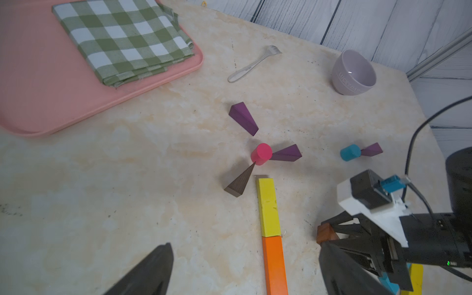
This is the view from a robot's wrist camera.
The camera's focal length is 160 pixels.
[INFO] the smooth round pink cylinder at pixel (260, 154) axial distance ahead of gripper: 19.5 centimetres
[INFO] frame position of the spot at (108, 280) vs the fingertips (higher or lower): lower
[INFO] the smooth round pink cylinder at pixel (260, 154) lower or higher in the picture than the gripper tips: higher
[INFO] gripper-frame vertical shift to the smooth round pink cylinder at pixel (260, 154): 3.8 centimetres down
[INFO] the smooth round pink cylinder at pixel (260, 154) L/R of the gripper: right
